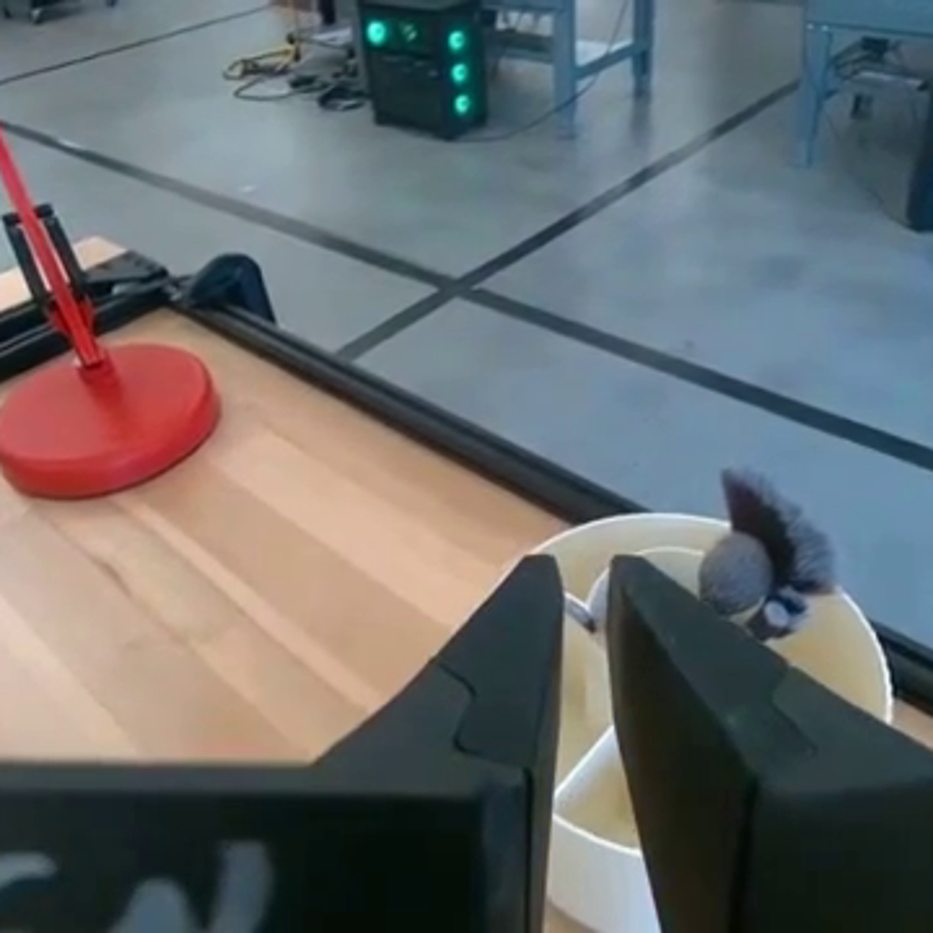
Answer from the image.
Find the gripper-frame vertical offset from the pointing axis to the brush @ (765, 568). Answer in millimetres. Shift 59 mm down.
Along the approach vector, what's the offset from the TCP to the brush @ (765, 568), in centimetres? About 12.5 cm along the axis.
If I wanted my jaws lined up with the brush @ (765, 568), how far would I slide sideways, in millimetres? I'd say 65 mm to the right.
